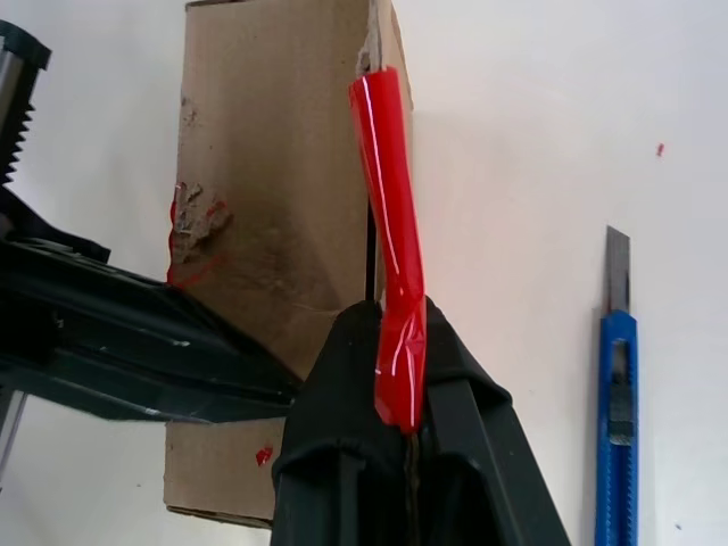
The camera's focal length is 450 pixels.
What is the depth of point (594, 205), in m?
0.206
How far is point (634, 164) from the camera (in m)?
0.205
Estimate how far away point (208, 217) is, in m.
0.123
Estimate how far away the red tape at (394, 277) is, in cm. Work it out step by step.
True span ≈ 5.0 cm
Opposite edges: (378, 70), (407, 433)
Apparent span = √((407 − 378)² + (433 − 70)²) = 364 px
Depth = focal length × true span / apparent span = 450 × 5.0 / 364 = 6.2 cm
